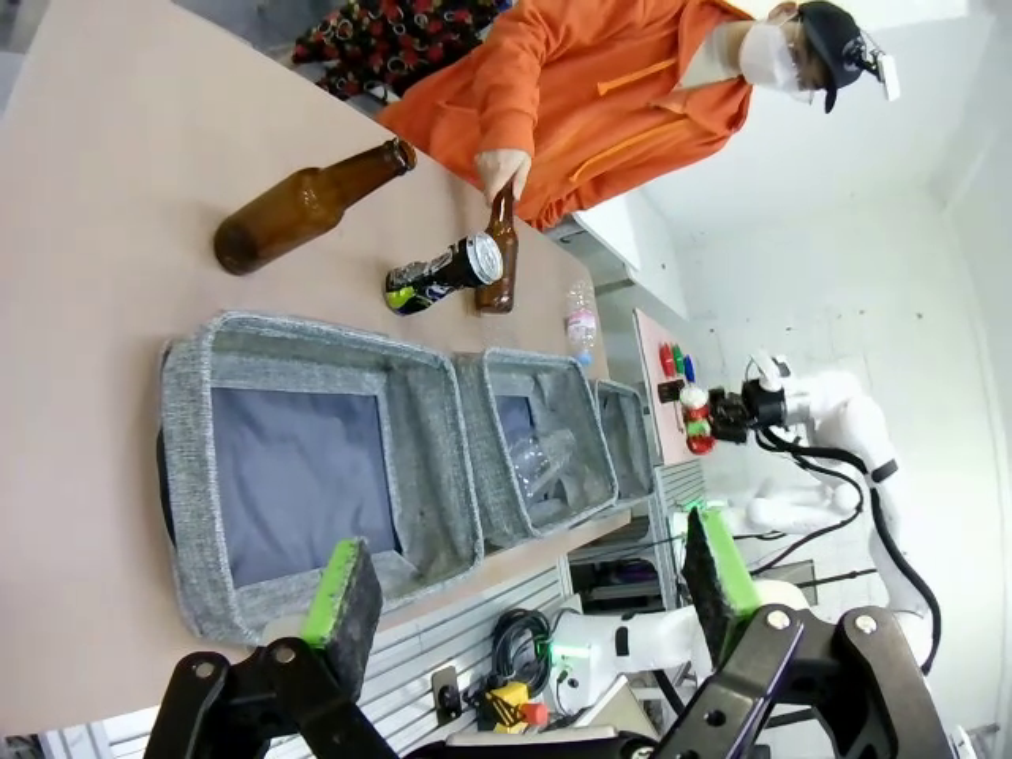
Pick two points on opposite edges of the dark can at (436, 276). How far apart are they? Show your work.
Real span ≈ 13.6 cm
Endpoints: (386, 297), (499, 251)
Span in pixels = √((499 − 386)² + (297 − 251)²) = 122 px
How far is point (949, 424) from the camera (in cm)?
266.0
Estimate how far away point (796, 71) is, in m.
0.69
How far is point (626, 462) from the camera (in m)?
1.16
